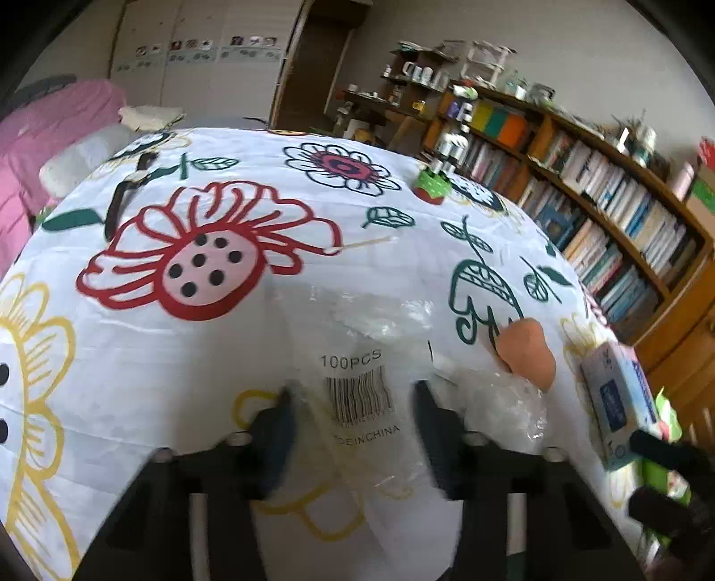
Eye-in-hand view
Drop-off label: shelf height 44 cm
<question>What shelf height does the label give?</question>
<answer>The label gives a shelf height of 44 cm.</answer>
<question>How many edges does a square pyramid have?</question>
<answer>Eight edges</answer>
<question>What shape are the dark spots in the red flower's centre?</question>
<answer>The dark spots are round.</answer>
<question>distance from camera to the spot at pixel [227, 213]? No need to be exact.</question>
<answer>192 millimetres</answer>
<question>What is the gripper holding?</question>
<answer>The gripper doesn't appear to be holding anything.</answer>
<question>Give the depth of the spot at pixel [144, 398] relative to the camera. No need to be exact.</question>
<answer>96 millimetres</answer>
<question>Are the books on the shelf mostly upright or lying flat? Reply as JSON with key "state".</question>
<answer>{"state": "upright"}</answer>
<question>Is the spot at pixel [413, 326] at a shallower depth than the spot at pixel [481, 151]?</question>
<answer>yes</answer>
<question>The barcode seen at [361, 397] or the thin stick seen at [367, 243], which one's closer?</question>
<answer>the barcode</answer>
